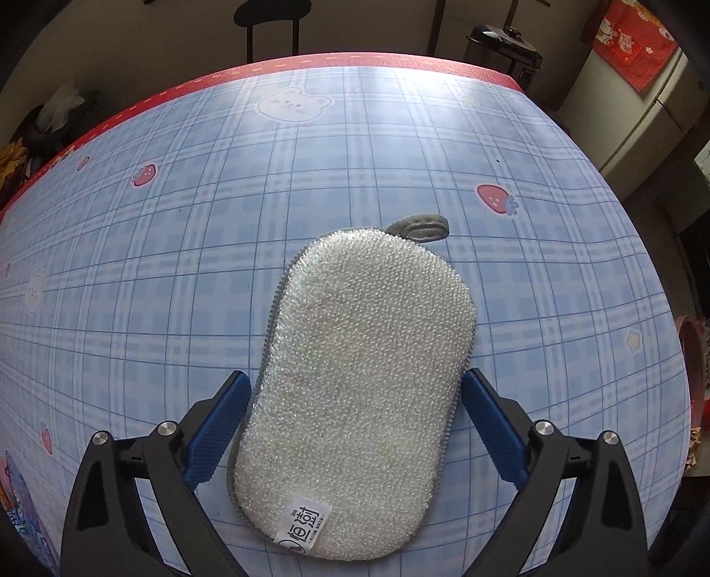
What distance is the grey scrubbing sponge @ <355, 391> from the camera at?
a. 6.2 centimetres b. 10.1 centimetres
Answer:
b
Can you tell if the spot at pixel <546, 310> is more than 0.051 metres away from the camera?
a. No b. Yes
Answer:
b
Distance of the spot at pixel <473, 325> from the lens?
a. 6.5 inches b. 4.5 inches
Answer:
b
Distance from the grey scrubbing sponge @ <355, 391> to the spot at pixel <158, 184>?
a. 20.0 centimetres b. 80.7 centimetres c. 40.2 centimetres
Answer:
a
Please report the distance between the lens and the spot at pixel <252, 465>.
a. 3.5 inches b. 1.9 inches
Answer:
a
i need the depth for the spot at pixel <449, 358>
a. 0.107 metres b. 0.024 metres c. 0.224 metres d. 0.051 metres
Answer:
a
